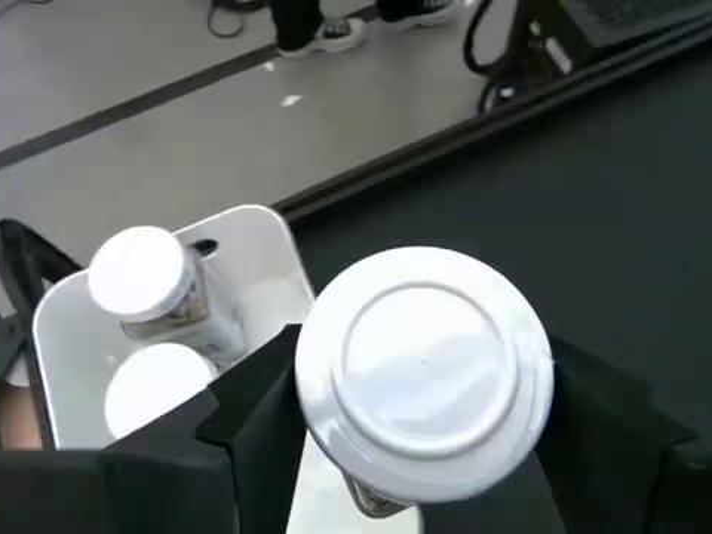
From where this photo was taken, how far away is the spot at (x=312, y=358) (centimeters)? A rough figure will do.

Roughly 9 centimeters from the viewpoint.

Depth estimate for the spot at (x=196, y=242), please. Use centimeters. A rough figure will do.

About 27 centimeters.

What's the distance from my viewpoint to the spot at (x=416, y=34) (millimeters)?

About 1625 millimeters from the camera.

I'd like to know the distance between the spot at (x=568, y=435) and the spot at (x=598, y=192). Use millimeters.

It comes to 318 millimeters.

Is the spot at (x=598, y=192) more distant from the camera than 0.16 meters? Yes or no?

Yes.

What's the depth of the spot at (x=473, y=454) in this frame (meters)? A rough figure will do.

Maybe 0.08 meters.

